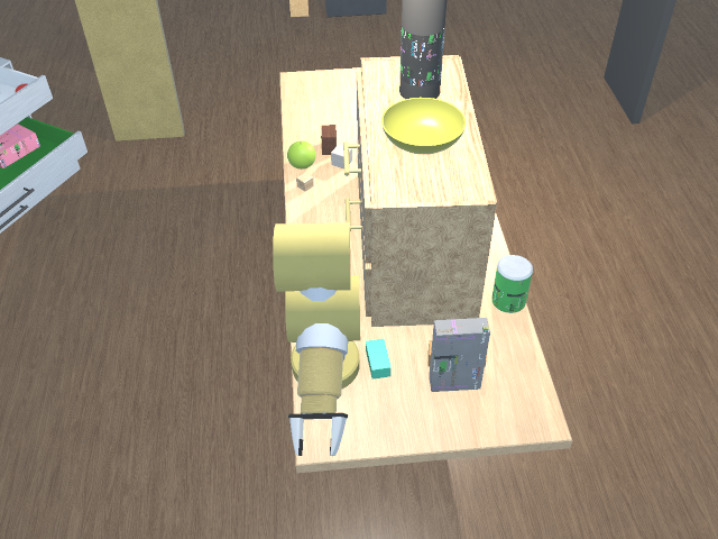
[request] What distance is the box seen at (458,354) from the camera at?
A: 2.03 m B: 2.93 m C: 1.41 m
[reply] C
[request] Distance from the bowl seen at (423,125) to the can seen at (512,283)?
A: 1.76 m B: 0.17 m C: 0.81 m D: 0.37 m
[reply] D
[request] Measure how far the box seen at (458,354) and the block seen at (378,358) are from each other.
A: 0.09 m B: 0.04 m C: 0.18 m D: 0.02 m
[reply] C
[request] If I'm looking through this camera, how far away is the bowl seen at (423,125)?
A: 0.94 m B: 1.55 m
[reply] B
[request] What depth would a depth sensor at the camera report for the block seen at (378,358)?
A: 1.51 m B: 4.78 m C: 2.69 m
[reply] A
